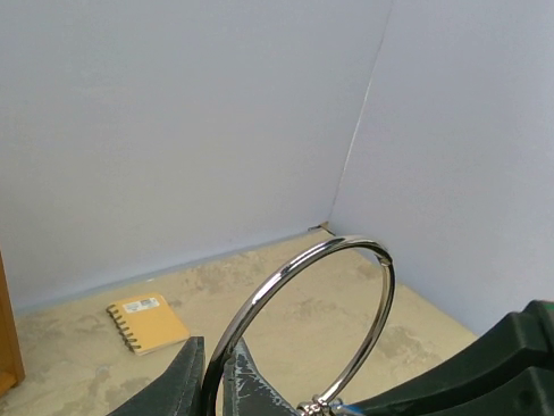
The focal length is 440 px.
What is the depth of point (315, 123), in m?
0.801
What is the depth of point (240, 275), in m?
0.760
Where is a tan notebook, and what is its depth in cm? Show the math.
Location: (149, 325)
Endpoints: (122, 336), (171, 308)
Size in the image = √((171 − 122)² + (336 − 308)²) = 56 px
Actual size ≈ 8.3 cm
Depth = focal length × actual size / size in the image = 440 × 8.3 / 56 = 65.2 cm
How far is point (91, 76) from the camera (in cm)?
53.2
